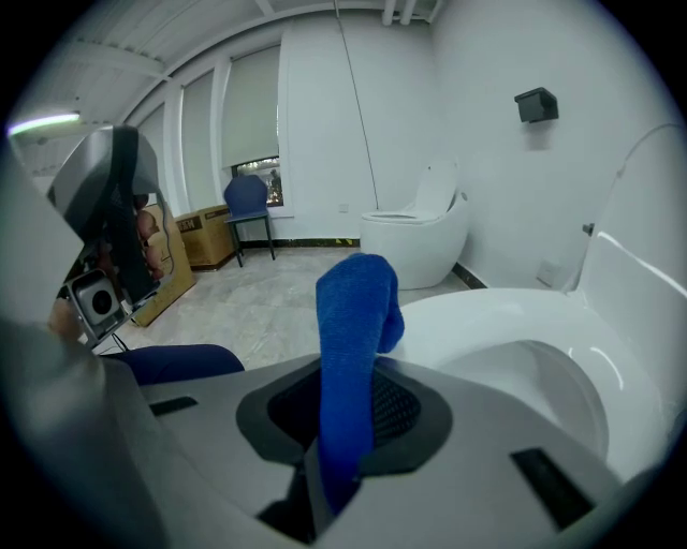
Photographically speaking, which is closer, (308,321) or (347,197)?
(308,321)

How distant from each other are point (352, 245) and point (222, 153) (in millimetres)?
1831

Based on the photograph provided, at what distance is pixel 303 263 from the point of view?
52.65 inches

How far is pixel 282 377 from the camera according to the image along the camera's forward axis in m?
0.066

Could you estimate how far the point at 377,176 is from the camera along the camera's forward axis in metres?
1.359

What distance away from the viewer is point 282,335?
2.186ft

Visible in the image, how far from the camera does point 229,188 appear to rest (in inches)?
49.78

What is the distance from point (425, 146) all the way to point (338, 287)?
175.0cm

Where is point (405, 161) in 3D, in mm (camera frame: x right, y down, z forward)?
(527, -1055, 1256)

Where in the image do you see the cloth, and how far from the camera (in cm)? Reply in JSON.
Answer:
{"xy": [354, 353], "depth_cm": 7.8}

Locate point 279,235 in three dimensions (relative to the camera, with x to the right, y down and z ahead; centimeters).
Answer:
(-75.9, -45.7, 169.8)

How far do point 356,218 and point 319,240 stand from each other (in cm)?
45.6

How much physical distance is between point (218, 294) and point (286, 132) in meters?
1.554

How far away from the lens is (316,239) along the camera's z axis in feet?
5.484

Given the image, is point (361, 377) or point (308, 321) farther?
point (308, 321)

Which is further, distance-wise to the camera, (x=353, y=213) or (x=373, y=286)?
(x=353, y=213)

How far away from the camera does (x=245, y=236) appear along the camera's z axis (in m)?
1.726

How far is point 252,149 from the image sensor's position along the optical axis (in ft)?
4.242
